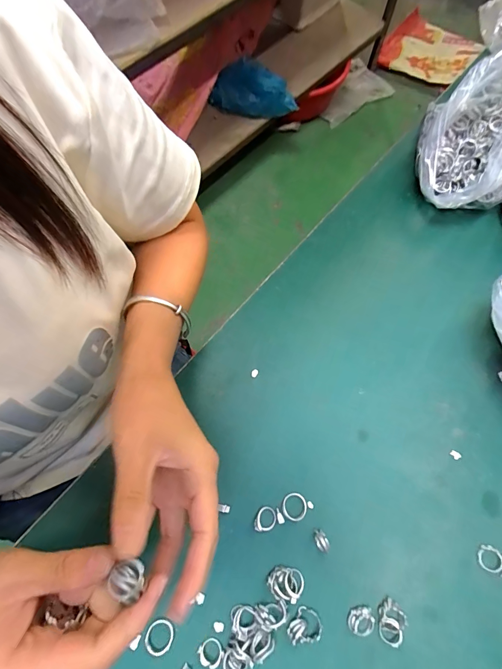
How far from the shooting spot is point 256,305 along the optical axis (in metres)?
0.382

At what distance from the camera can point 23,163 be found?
177mm

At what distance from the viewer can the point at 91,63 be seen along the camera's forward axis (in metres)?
0.197

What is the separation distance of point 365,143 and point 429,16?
0.913 metres

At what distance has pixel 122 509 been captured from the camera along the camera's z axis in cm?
17.7

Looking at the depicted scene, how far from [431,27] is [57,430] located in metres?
1.959

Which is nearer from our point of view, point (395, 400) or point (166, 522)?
point (166, 522)

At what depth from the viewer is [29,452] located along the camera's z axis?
271 millimetres

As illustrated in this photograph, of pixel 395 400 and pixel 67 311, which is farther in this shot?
pixel 395 400

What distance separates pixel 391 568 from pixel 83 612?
254mm

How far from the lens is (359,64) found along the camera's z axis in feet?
4.643

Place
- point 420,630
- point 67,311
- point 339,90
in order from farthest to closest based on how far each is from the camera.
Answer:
point 339,90, point 420,630, point 67,311

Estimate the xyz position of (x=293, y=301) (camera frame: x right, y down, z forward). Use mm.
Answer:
(47, -37, 385)

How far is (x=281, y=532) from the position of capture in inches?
12.05

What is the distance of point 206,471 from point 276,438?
0.144m

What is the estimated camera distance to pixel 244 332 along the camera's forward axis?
369mm

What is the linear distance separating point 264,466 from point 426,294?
26.2 centimetres

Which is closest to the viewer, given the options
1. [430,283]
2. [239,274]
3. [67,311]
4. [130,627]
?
[130,627]

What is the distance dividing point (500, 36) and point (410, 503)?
2.148 feet

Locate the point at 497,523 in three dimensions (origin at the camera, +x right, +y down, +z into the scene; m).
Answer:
(0.229, 0.176, 0.318)

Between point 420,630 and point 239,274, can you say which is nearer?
point 420,630

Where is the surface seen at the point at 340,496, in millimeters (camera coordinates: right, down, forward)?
(84, 152, 320)

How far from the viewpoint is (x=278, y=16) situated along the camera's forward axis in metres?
1.233
